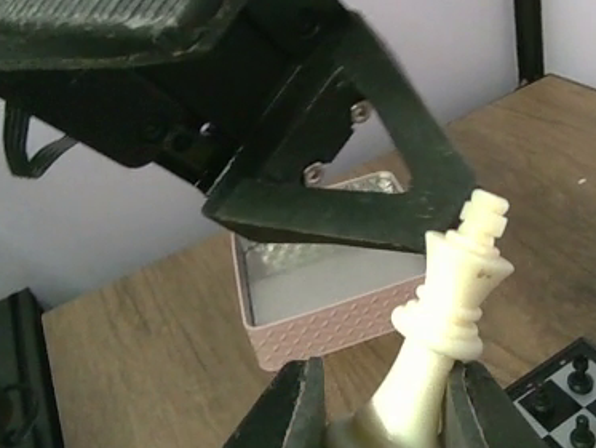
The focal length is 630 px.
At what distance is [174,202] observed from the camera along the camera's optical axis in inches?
30.18

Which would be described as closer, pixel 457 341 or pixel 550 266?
pixel 457 341

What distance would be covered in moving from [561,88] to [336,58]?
74.5 cm

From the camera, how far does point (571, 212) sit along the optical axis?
596 millimetres

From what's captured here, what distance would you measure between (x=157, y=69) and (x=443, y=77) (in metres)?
0.759

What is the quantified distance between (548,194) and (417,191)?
0.561 metres

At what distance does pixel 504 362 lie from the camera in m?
0.478

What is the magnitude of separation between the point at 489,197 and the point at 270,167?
8.3cm

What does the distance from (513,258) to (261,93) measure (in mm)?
452

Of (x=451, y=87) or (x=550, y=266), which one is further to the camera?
(x=451, y=87)

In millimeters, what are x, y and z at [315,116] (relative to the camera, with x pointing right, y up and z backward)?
(5, 28, -159)

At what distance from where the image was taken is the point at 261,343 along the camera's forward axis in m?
0.518

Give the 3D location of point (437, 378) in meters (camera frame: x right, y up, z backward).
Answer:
(0.019, -0.021, -0.085)

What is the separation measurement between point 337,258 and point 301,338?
128mm

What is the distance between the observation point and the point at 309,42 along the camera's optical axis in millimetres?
165

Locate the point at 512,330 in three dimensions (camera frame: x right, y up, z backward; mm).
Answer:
(175, -87, -500)

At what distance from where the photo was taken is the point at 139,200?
0.748 metres

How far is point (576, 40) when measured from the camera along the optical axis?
2.644 feet

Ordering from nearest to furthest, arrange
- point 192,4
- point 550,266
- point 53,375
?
point 192,4
point 550,266
point 53,375

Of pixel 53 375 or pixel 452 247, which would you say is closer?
pixel 452 247

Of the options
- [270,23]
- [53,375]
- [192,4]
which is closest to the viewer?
[192,4]

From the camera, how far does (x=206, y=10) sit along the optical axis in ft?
0.229

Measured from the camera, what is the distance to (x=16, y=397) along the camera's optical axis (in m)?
0.586
